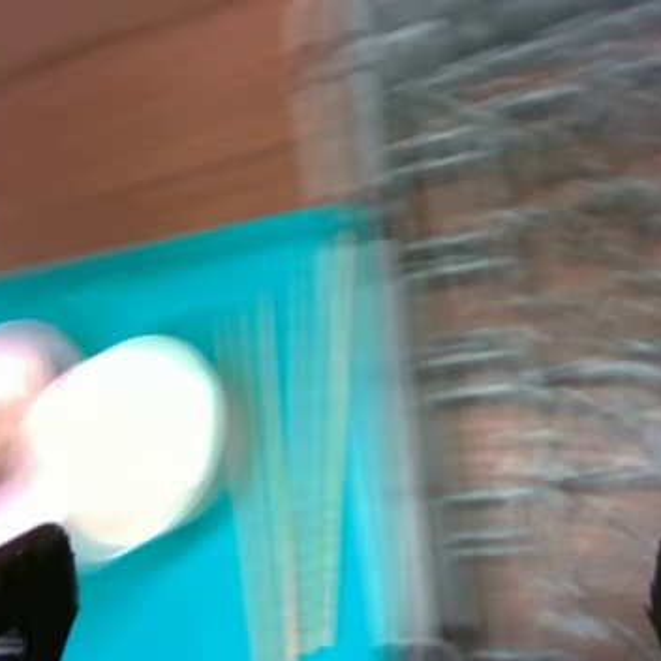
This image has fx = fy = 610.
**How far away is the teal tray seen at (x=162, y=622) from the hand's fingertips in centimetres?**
32.2 cm

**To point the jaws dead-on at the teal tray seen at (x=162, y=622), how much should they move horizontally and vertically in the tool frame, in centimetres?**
12.0 cm left, then 23.4 cm down

